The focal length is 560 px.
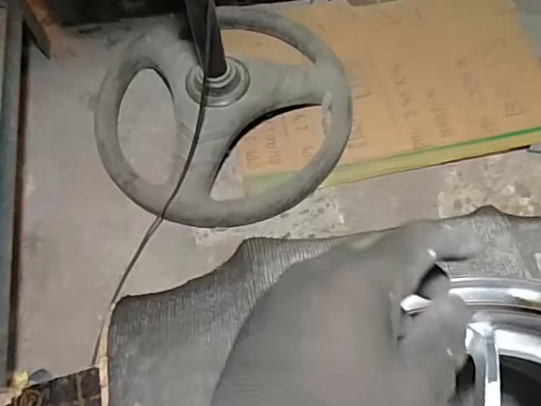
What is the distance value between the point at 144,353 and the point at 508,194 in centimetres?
57.8

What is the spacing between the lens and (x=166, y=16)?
1.039 meters

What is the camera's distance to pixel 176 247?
826 millimetres

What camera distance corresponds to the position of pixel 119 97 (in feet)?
3.105

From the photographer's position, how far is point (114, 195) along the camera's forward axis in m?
0.872

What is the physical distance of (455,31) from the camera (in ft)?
3.113

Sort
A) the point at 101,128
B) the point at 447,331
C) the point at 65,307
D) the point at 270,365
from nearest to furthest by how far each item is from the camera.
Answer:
1. the point at 270,365
2. the point at 447,331
3. the point at 65,307
4. the point at 101,128

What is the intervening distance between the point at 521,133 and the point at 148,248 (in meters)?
0.591

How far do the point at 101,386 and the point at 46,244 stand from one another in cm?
36.6

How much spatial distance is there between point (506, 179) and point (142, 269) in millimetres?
566

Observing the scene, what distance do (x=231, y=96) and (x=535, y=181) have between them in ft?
1.586

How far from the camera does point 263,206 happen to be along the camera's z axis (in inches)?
31.97

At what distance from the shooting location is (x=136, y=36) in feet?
3.364

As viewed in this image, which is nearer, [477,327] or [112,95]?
[477,327]

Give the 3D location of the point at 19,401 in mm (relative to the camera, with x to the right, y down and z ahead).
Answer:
(-252, 200, 570)

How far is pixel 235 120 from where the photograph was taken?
2.777ft

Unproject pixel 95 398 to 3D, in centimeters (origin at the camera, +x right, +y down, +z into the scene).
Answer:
(-17.3, 19.4, 55.9)

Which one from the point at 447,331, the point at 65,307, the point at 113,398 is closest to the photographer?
the point at 447,331

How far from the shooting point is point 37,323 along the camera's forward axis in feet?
2.589

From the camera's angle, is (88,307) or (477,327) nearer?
(477,327)

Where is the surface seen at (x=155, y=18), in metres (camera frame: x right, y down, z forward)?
(-0.211, -0.342, 1.042)

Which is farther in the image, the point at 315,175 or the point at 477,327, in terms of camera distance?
the point at 315,175

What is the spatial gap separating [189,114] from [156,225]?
0.177m
